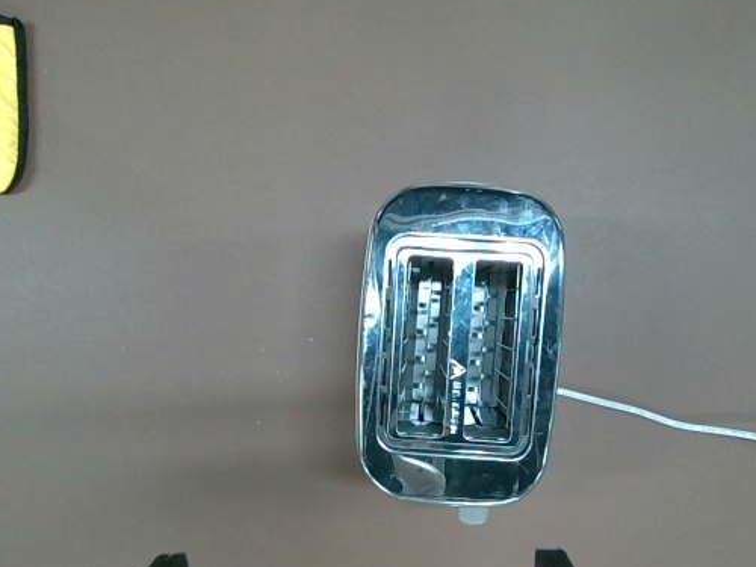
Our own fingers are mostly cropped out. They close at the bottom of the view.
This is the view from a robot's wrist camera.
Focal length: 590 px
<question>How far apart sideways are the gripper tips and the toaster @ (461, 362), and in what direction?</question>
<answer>Right by 0.060 m</answer>
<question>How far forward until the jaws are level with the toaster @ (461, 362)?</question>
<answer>0.289 m</answer>
